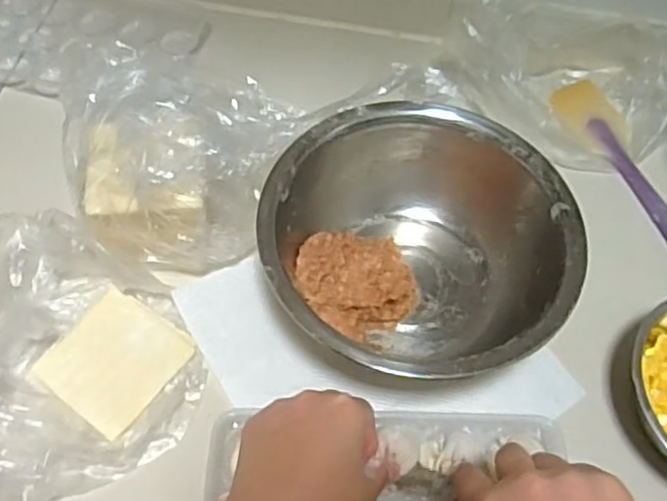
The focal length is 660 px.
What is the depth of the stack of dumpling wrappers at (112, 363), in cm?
45.4
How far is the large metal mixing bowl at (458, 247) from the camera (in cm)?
47.1
